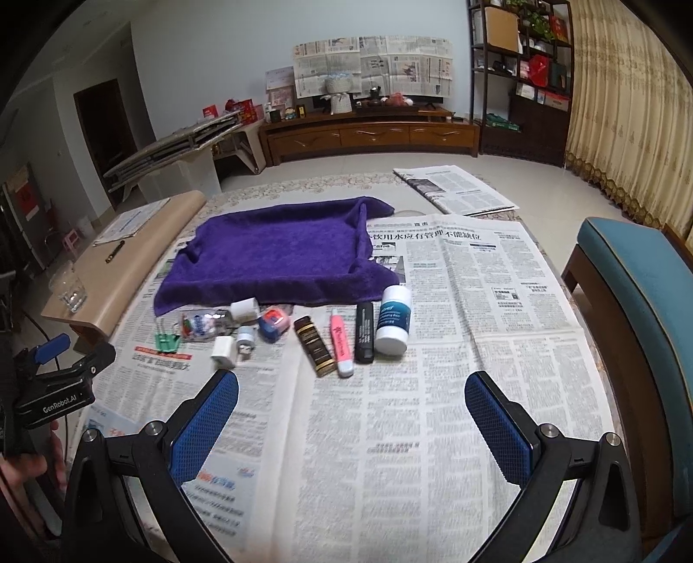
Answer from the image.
Input: Is the gap between the camera and the spot at pixel (322, 414) smaller than 0.2 m?
Output: no
Input: The spot at pixel (467, 466) or the spot at pixel (269, 419): which one is nearer the camera?
Output: the spot at pixel (467, 466)
Input: Where along the depth axis is the spot at pixel (299, 130), counting from the camera?
Output: 1.85 m
Input: Looking at this photo, would you say the spot at pixel (182, 152) is nearer to the camera than the spot at pixel (250, 321)?
Output: no
Input: I'm checking: the spot at pixel (160, 326) further than 0.2 m from the camera?
Output: yes
Input: What's the as-the-crow-flies distance from the spot at pixel (299, 130) to the spot at pixel (182, 152)?
Output: 1.06 m
Input: Estimate how far the spot at pixel (467, 466) lies from the spot at pixel (269, 419) in the physical scene.
Output: 0.20 m
